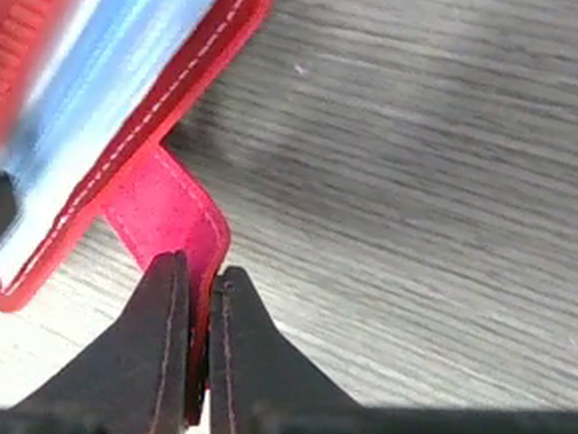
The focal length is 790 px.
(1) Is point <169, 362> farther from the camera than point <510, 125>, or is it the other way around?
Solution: Point <510, 125>.
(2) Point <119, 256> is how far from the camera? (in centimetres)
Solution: Roughly 18.1 cm.
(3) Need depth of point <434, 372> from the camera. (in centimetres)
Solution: Roughly 15.1 cm.
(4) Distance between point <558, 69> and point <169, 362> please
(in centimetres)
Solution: Roughly 7.5 cm.
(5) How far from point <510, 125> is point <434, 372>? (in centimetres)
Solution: Roughly 4.9 cm.
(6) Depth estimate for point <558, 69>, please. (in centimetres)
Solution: Roughly 12.4 cm.
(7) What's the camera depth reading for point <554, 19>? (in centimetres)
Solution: Roughly 12.2 cm.
